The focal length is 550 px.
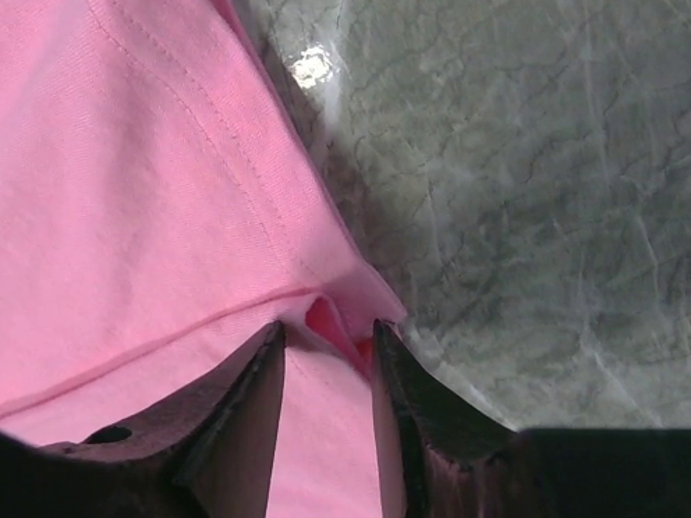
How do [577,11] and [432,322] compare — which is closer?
[577,11]

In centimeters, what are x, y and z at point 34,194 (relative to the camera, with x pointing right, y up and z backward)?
(-9.4, 1.9, -16.4)

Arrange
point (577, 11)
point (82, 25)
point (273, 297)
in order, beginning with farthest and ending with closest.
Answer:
point (273, 297) > point (82, 25) > point (577, 11)

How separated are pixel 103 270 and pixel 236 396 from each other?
98 mm

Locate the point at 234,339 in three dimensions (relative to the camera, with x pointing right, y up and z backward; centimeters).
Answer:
(-3.4, -2.5, -16.8)

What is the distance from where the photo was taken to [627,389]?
0.475 feet

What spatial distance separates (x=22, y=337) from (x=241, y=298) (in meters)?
0.091

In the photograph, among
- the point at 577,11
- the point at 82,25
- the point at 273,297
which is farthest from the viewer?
the point at 273,297

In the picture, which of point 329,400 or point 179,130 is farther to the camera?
point 329,400

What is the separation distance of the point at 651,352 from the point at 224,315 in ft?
0.391

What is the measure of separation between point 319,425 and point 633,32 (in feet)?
0.449

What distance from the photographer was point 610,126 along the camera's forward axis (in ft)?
0.391

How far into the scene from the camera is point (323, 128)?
13.7 cm

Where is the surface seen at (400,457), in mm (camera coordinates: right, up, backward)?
(7, -27, -73)

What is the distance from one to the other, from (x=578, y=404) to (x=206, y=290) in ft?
0.369

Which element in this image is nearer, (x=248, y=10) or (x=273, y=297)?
(x=248, y=10)

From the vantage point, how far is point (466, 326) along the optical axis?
15.0 centimetres

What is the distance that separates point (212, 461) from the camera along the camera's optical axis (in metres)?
0.075

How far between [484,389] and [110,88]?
130 millimetres

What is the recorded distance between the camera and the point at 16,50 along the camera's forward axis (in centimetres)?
14.7

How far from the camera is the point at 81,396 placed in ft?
0.658

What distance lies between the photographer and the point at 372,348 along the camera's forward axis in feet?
0.485

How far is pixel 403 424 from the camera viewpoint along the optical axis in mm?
81
